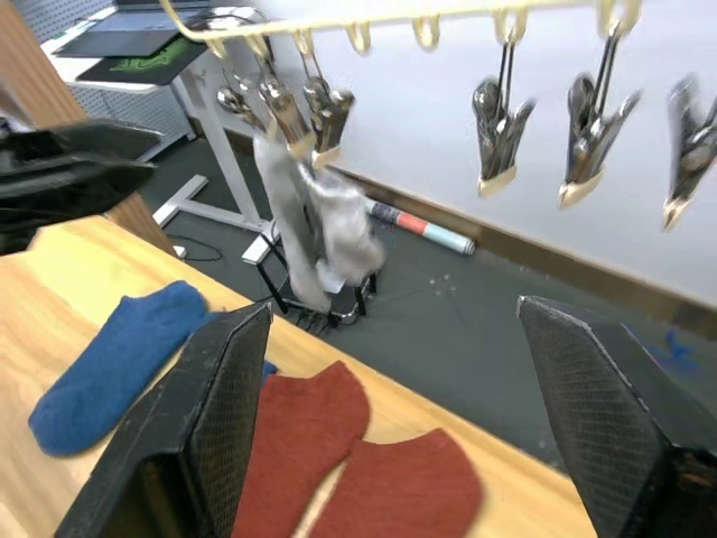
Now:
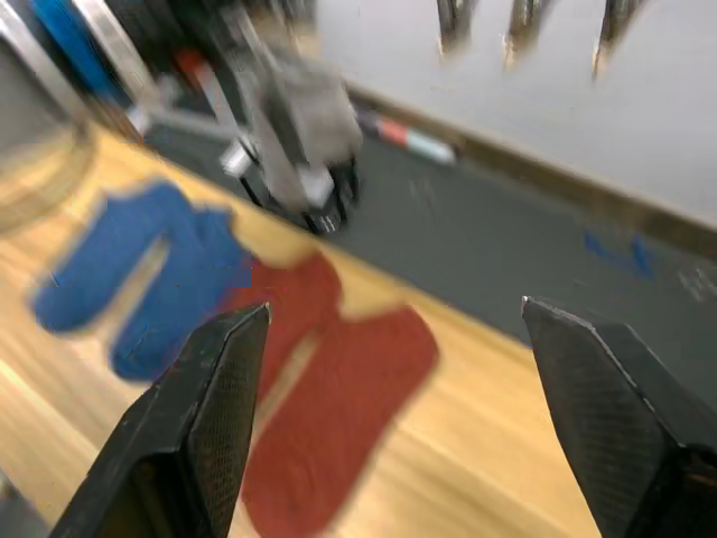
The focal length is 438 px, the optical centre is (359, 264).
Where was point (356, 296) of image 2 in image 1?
[384, 416]
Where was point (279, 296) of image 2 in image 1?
[299, 414]
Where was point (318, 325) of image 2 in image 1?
[342, 451]
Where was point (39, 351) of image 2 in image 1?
[30, 472]
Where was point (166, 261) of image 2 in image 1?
hidden
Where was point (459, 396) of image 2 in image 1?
out of view
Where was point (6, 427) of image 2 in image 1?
out of view
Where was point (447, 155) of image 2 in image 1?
[465, 244]
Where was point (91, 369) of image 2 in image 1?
hidden
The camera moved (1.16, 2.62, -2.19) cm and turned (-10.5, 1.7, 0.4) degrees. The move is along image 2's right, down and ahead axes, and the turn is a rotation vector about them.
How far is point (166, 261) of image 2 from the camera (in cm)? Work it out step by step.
Match in image 1: hidden, so can't triangulate
Depth ≈ 40.1 cm
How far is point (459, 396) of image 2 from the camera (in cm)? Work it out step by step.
Match in image 1: out of view, so can't triangulate
Depth ≈ 31.8 cm
